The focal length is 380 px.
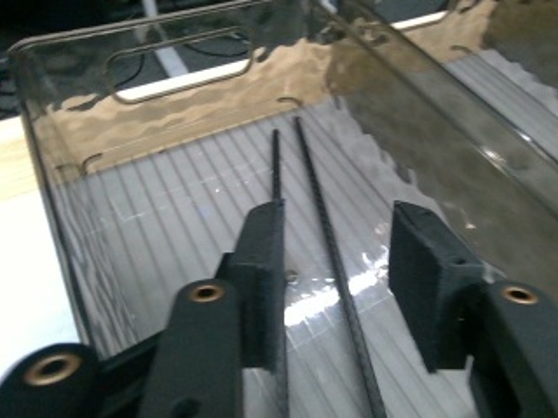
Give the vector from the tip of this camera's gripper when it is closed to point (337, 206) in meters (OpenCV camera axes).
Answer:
(0.016, -0.008, 0.107)

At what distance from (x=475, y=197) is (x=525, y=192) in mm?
25

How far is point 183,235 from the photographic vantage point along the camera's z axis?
205 mm

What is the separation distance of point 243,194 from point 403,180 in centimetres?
9.1

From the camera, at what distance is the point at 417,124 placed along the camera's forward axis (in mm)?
180

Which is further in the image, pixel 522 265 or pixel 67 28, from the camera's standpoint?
pixel 67 28

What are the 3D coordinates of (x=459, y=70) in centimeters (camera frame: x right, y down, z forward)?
(15.2, -11.7, 30.8)

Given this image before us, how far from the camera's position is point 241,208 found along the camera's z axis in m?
0.216

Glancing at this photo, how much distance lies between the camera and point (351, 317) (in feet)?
0.590

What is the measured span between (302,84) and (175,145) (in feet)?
0.314

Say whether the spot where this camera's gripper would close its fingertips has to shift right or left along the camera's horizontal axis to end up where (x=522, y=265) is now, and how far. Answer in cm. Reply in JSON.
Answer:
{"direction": "right", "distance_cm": 8.4}

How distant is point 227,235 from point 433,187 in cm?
11.0

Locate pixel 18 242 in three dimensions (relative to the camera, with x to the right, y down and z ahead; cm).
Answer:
(-13.2, 1.7, 20.0)

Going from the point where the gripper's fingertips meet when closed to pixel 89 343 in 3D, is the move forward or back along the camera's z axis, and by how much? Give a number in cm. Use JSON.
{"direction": "back", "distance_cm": 2.3}

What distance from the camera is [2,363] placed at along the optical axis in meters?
0.167

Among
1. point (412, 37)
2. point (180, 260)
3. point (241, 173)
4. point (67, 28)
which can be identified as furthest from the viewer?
point (67, 28)

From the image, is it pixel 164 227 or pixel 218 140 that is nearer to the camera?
pixel 164 227

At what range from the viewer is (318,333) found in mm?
177

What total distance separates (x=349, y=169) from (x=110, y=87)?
0.144 m

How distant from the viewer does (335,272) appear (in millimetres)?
194

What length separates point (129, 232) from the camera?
205mm

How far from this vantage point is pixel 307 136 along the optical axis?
252 millimetres

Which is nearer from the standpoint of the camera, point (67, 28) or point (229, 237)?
point (229, 237)

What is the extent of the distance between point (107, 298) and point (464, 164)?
6.20 inches

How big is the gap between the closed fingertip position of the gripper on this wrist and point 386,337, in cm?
9.1

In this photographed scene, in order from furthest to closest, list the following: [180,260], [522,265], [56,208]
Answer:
[180,260] > [522,265] > [56,208]

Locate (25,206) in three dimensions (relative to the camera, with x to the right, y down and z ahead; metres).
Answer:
(-0.137, -0.001, 0.212)
